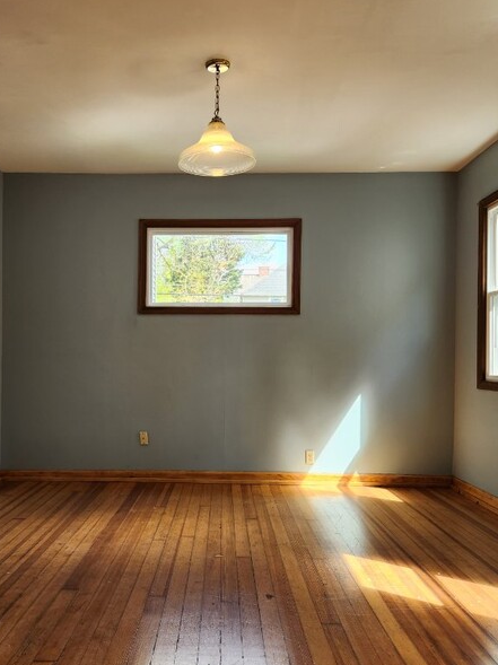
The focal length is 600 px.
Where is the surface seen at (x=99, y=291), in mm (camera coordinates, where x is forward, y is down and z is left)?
(5740, -389, 1447)

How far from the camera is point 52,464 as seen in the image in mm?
5598

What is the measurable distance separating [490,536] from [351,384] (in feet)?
6.61

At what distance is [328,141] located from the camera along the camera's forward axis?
5.01 meters

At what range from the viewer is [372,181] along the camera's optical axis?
586 centimetres

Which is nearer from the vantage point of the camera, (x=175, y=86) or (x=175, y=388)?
(x=175, y=86)

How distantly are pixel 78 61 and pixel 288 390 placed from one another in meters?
3.33

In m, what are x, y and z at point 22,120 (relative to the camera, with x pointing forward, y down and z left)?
(4.48, -1.58, 1.70)

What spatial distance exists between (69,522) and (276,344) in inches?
100

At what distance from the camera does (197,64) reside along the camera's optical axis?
3644mm

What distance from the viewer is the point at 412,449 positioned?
18.7ft

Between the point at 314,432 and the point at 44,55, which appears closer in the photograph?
the point at 44,55

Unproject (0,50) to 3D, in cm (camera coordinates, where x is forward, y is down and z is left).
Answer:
(343, -161, 142)

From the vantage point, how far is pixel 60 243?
5757mm

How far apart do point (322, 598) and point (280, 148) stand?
12.0 ft

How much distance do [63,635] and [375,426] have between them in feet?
12.8

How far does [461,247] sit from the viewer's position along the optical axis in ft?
18.8

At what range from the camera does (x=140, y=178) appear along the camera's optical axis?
5820 millimetres

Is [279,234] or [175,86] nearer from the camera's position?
[175,86]

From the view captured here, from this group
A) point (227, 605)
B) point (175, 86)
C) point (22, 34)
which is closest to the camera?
point (227, 605)

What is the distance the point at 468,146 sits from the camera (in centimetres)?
516

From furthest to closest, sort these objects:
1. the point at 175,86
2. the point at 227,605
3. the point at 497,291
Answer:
the point at 497,291 > the point at 175,86 > the point at 227,605

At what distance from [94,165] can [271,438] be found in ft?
10.0
